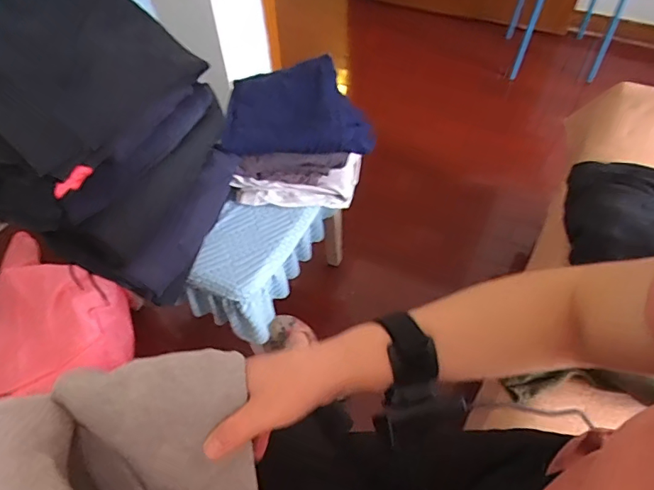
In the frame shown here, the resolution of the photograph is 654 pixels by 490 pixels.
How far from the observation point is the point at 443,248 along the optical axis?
2.293 meters

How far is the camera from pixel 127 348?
115.8 centimetres

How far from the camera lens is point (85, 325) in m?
1.043

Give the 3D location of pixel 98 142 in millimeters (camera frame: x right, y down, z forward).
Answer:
(-295, -132, 613)

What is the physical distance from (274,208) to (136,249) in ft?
0.970

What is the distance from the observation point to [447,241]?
225.9 centimetres

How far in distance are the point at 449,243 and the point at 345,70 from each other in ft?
2.992

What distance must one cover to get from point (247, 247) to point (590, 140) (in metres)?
0.757

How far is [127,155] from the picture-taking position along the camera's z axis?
648 mm

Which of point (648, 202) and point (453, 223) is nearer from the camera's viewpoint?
point (648, 202)

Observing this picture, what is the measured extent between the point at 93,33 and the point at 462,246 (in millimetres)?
1920

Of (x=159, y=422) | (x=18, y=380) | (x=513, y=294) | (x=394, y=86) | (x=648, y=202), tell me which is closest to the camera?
(x=159, y=422)

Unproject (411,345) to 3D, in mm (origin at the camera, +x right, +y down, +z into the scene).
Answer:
(63, 76, 360)

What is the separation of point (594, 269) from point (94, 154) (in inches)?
22.58

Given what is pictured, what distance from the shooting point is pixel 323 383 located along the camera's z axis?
357 mm

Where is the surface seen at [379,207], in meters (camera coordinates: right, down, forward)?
(0.224, -0.160, 2.101)

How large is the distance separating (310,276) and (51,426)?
1.168m

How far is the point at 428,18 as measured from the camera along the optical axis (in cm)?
162.9

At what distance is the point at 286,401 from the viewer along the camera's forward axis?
35.1 cm

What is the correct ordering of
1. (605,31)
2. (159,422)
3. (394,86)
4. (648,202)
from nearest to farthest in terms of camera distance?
(159,422), (648,202), (605,31), (394,86)

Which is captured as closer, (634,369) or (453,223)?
(634,369)

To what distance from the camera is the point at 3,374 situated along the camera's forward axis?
3.568 feet

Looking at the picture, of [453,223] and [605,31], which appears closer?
[605,31]
